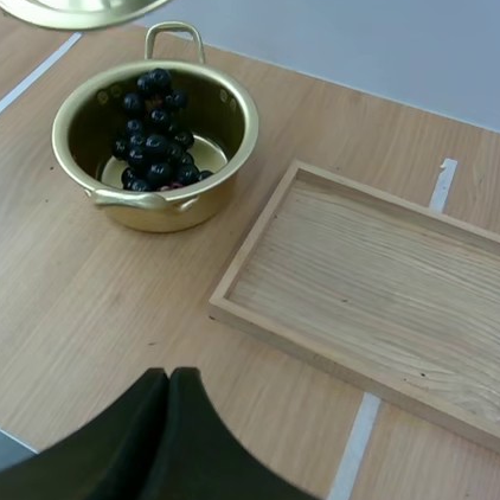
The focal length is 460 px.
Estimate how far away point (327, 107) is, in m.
0.48
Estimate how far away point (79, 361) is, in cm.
34.0
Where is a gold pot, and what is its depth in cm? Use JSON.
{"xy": [222, 117], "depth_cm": 42.2}
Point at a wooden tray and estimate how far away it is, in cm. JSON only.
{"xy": [466, 325], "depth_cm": 34.3}
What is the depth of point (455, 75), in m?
0.44
